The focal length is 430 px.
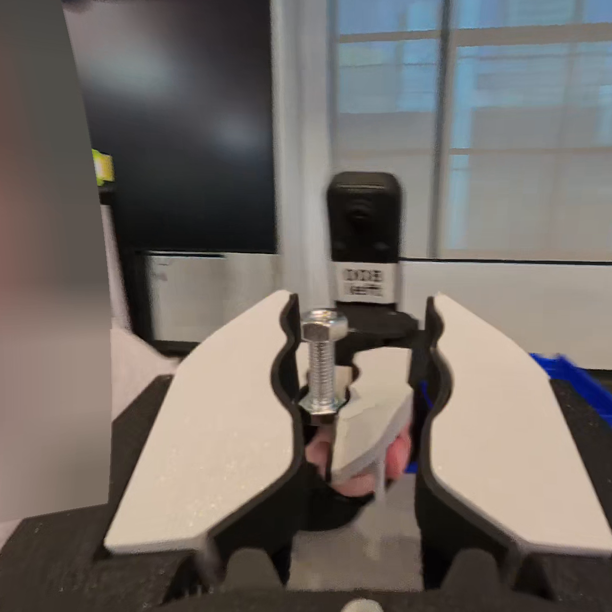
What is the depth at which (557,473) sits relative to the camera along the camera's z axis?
0.212ft

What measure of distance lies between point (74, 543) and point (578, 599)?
6.9 cm

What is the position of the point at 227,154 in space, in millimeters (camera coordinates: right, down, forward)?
(-271, -551, 1697)

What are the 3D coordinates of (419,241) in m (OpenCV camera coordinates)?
(0.802, -0.430, 2.896)

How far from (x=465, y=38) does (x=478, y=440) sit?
3.174m

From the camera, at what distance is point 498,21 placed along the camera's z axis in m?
2.542

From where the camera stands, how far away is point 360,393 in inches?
6.78

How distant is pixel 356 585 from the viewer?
0.367 m

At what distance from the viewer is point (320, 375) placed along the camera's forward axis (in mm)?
159

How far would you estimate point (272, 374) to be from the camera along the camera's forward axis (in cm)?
9.3

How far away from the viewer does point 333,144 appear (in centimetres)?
293.9

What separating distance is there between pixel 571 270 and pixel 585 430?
9.989ft

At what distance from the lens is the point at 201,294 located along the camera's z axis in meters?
3.226

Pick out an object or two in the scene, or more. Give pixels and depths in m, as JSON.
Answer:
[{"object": "bolt", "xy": [322, 364], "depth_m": 0.157}]
